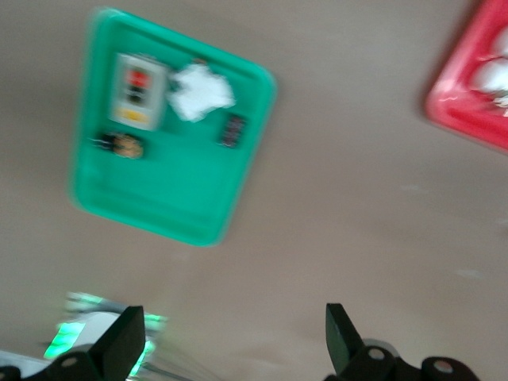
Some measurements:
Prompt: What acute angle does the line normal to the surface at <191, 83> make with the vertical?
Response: About 4 deg

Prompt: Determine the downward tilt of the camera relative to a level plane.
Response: About 65 deg

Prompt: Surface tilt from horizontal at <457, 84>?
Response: About 10 deg

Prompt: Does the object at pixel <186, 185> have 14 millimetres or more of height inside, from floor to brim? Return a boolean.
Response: True

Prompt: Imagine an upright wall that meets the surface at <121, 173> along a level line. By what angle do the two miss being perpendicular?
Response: About 1 deg

